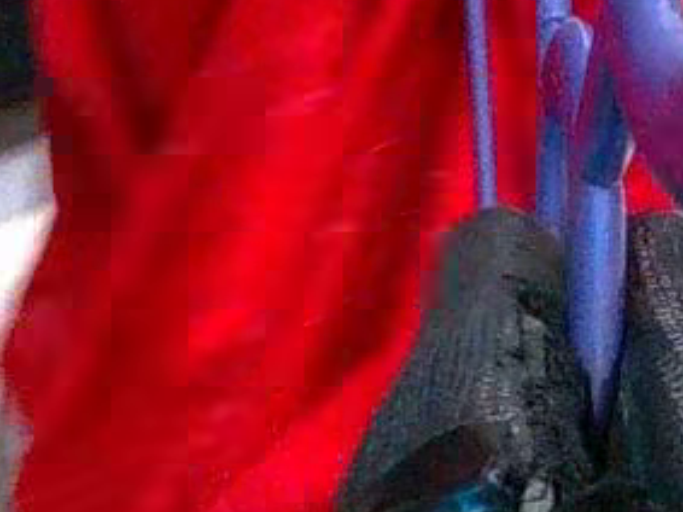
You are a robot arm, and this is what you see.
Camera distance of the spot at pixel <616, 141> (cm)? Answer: 7.5 cm
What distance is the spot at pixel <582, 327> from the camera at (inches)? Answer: 2.9 in
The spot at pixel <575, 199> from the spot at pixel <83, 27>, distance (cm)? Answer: 15.2 cm
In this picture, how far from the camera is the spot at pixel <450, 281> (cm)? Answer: 8.0 cm
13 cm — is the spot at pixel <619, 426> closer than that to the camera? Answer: yes
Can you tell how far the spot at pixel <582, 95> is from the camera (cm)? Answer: 7.8 cm
